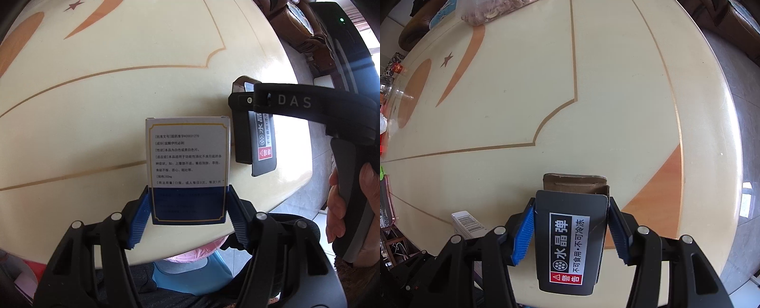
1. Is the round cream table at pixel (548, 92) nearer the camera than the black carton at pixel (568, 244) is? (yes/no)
no
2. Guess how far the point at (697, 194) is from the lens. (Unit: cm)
Roughly 11.3 cm from the viewpoint.
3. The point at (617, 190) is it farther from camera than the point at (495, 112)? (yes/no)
no
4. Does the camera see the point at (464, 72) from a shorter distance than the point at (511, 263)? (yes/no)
no
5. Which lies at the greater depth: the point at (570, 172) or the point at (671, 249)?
The point at (570, 172) is more distant.
